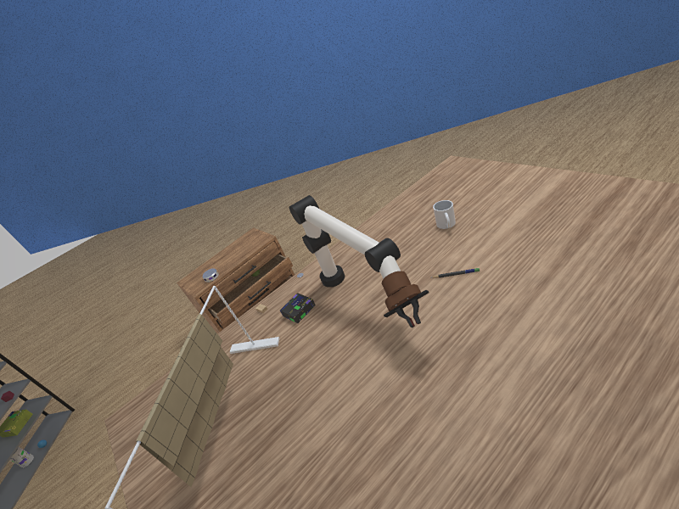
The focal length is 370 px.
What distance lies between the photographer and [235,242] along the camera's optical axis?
2.357 metres

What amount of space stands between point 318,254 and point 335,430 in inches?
20.88

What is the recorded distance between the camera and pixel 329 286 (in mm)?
1250

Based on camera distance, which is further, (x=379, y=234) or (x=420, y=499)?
(x=379, y=234)

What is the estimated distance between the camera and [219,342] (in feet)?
3.139

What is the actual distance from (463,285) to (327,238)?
43.1 centimetres

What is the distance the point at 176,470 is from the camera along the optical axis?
754 millimetres

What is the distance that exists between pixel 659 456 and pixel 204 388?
906mm

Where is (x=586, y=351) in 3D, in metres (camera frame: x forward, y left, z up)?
(0.817, -0.542, -0.213)

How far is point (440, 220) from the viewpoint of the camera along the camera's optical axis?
1.302 metres

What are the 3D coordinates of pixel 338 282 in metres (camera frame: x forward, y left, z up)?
(1.246, 0.004, -0.095)

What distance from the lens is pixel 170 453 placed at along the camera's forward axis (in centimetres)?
72.6

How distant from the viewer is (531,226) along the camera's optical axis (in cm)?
118.6

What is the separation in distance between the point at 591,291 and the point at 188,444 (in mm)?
1015

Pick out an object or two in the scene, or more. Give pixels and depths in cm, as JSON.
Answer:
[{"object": "mug", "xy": [444, 216], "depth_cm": 128.6}, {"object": "box", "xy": [297, 308], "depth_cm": 117.9}]

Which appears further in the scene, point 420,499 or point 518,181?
point 518,181

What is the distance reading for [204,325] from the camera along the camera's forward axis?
0.914 meters

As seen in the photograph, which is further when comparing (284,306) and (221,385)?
(284,306)
